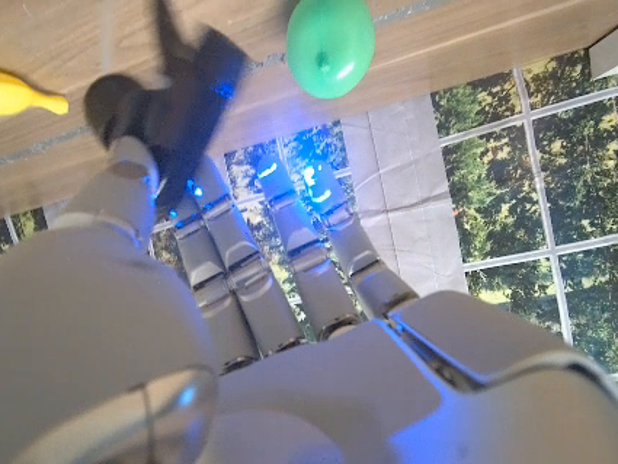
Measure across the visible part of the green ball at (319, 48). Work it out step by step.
Real size ≈ 6.5 cm
Endpoints: (287, 48), (372, 48)
Size in the image = 372 - 287 = 85 px
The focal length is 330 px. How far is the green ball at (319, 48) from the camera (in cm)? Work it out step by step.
Distance = focal length × real size / size in the image = 330 × 6.5 / 85 = 25.2 cm
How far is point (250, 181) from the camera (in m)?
0.627
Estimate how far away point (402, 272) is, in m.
0.571
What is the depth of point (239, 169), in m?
0.630
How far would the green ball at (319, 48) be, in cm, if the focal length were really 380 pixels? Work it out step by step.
Distance = focal length × real size / size in the image = 380 × 6.5 / 85 = 29.1 cm
